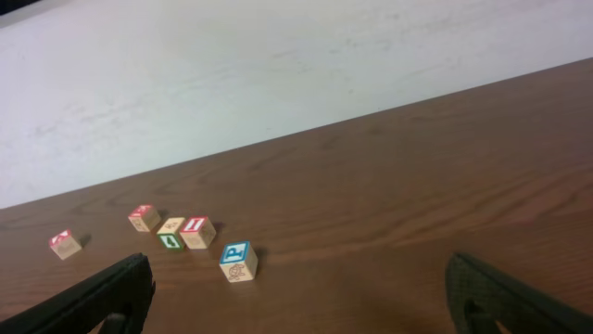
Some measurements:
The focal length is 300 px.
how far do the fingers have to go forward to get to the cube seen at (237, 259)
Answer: About 17.6 cm
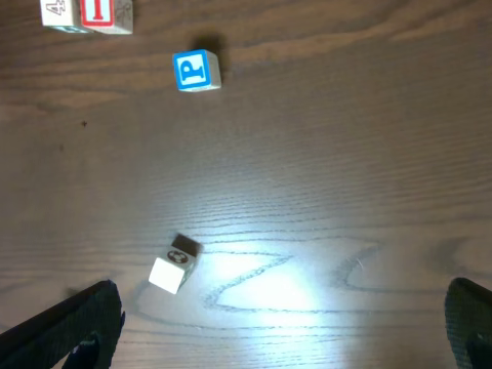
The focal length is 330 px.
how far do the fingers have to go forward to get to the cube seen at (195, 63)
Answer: About 21.9 cm
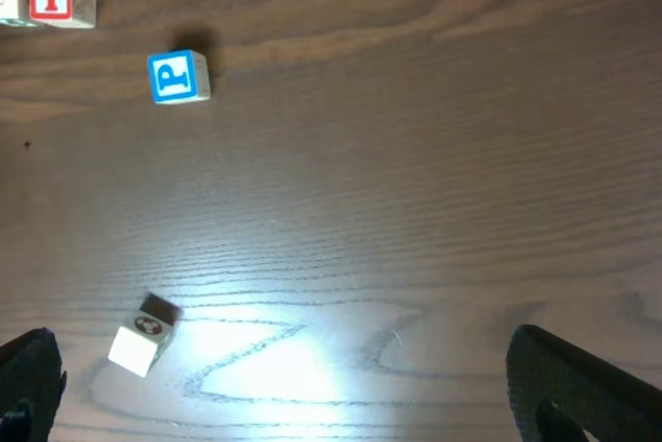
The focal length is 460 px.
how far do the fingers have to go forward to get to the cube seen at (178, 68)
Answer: About 22.1 cm
